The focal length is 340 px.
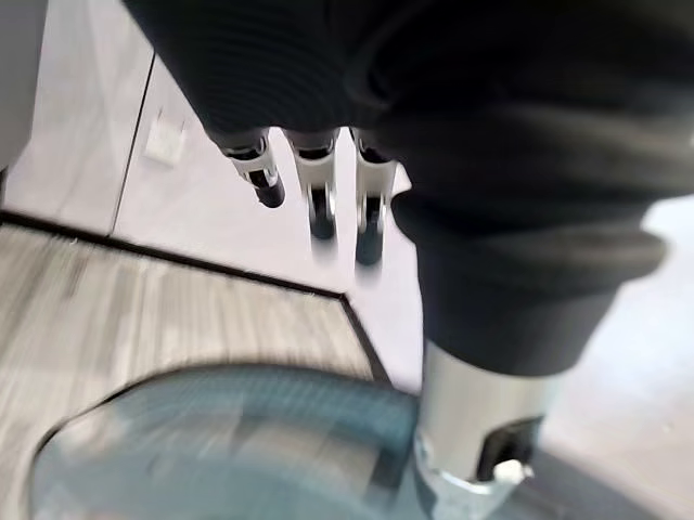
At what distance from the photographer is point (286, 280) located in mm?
1171

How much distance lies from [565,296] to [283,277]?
3.713 feet

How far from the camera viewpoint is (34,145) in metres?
0.77

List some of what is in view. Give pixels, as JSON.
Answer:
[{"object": "glass door", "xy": [217, 443]}]

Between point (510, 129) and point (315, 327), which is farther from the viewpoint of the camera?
point (315, 327)

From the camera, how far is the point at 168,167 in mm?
885

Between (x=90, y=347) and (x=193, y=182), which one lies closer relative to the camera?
(x=90, y=347)

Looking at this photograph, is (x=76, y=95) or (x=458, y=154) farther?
(x=76, y=95)

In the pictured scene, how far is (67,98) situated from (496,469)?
3.416 ft

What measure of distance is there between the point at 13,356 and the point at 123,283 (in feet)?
0.89

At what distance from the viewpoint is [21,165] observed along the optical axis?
783 mm

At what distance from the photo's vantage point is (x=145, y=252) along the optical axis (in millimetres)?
941

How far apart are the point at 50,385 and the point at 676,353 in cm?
106.4

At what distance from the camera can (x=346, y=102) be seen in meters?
0.07

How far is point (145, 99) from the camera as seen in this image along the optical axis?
0.80 m

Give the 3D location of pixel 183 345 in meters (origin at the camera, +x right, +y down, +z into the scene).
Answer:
(-0.383, 0.148, 0.763)

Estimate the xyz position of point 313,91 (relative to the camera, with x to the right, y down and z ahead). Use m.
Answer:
(-0.009, -0.041, 0.075)

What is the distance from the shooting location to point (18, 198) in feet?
2.68
